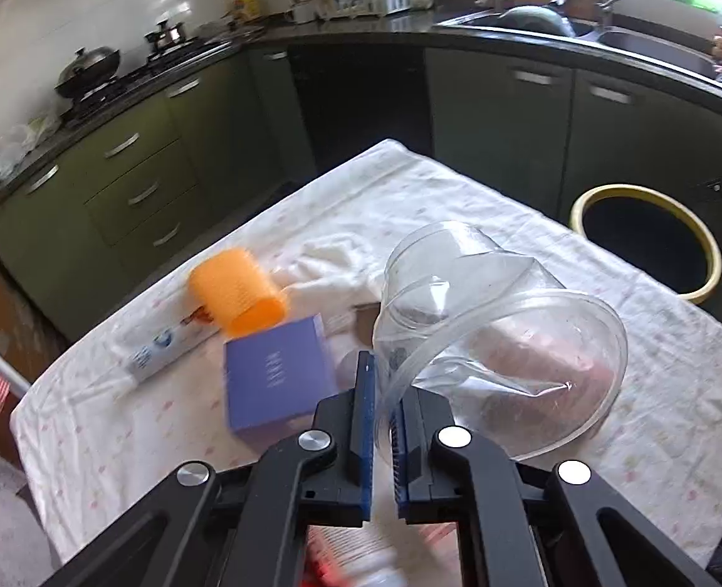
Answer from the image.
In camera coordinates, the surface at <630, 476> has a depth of 19.8 centimeters.
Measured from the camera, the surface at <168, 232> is 144.6 centimeters away.
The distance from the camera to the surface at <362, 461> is 7.4 centimeters.
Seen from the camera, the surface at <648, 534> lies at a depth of 4.2 centimeters.
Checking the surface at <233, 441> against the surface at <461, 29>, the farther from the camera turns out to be the surface at <461, 29>.
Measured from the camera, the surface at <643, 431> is 21.6 centimeters away.
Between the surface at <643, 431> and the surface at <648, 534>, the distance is 24.5 centimeters.
